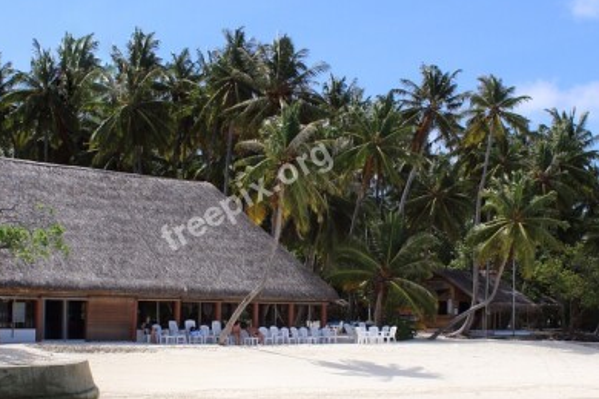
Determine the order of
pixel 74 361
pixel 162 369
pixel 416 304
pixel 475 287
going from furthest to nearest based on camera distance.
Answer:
pixel 475 287 > pixel 416 304 > pixel 162 369 > pixel 74 361

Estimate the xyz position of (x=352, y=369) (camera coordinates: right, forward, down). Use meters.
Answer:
(1.16, 20.67, 3.72)

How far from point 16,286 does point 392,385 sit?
8.95 metres

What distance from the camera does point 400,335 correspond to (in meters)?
29.8

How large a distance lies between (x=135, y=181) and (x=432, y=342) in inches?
394

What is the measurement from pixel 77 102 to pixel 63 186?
12.5 meters

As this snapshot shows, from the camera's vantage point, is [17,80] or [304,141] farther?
[17,80]

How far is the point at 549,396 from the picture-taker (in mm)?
18999

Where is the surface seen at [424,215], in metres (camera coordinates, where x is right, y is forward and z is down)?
(4.95, 37.57, 0.65)

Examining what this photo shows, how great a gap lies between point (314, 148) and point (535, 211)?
381 inches

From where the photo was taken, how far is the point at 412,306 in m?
29.4

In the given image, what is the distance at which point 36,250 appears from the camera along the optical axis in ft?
62.4

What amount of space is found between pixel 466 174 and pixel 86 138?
16.1 metres

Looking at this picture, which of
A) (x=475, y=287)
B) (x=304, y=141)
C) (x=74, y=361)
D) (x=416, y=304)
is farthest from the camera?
(x=475, y=287)

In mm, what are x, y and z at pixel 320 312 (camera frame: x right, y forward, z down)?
(642, 29204, 3490)

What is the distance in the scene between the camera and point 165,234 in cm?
2665

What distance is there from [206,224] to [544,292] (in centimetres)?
2122

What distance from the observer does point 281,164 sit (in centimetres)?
2479

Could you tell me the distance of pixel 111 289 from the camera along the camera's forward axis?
23.2 metres

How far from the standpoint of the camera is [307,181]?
81.4 feet

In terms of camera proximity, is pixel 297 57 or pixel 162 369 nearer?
pixel 162 369

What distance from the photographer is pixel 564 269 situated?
38.3 m

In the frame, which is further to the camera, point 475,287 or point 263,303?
point 475,287
